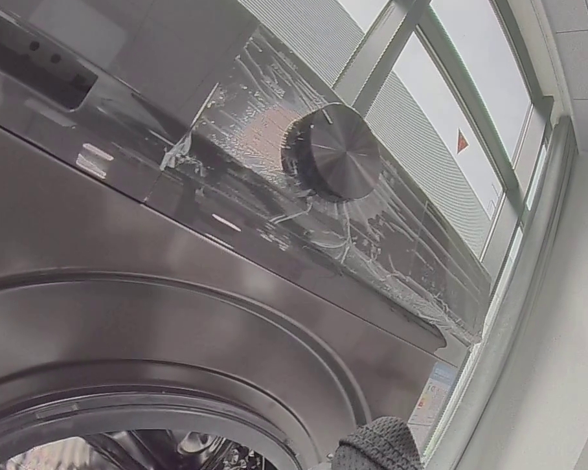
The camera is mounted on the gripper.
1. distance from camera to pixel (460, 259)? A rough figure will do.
31 centimetres.
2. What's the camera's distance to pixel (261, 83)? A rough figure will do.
17 centimetres.
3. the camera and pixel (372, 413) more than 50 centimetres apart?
Nope.
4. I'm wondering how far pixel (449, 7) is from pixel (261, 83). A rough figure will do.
174 centimetres.
